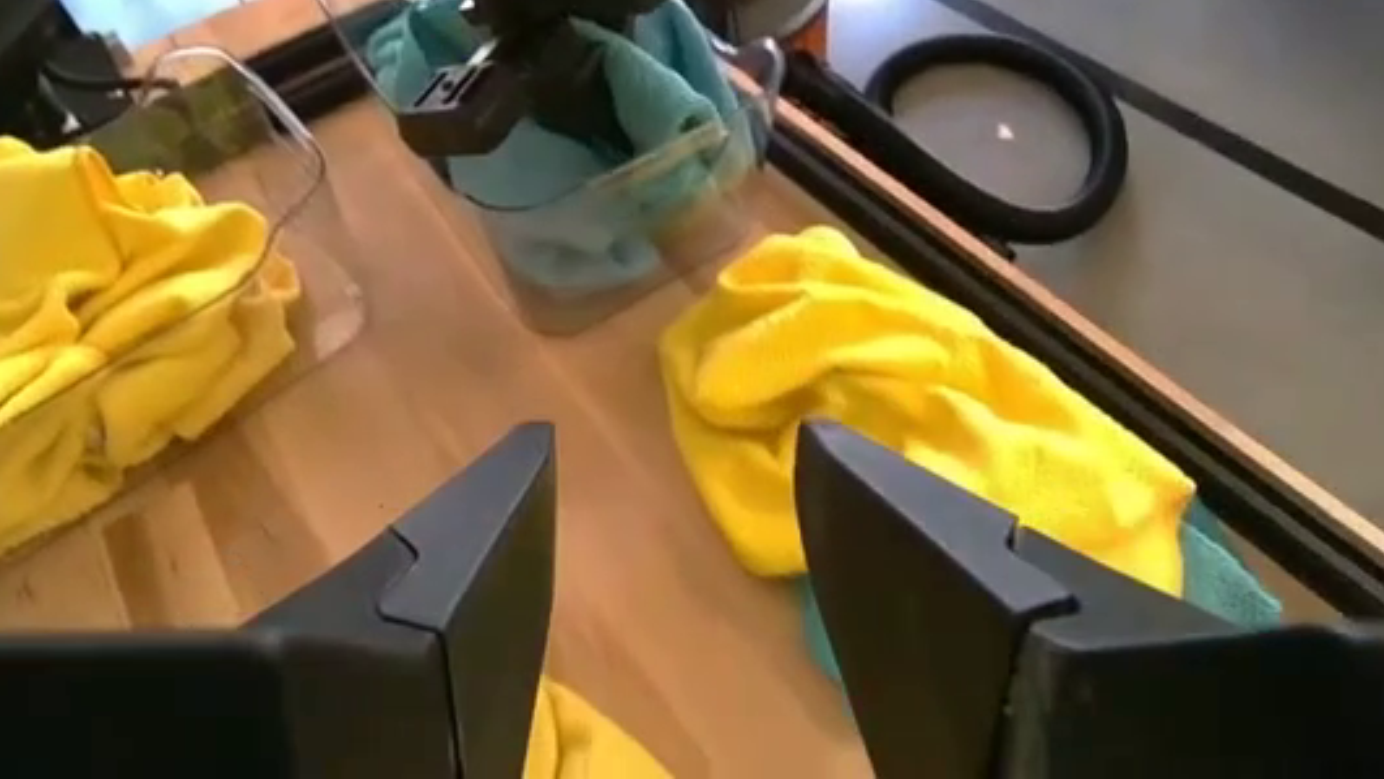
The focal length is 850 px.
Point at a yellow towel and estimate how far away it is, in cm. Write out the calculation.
Location: (97, 298)
Edges: (76, 517), (104, 161)
Size in the image = √((104 − 76)² + (517 − 161)²) = 357 px
True size ≈ 17.2 cm
Depth = focal length × true size / size in the image = 850 × 17.2 / 357 = 41.0 cm
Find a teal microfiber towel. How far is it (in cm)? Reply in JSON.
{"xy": [577, 196], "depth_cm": 37.1}
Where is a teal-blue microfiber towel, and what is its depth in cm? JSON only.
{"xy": [1226, 592], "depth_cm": 31.3}
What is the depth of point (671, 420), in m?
0.41
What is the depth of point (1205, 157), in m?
1.62
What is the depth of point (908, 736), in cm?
7.6
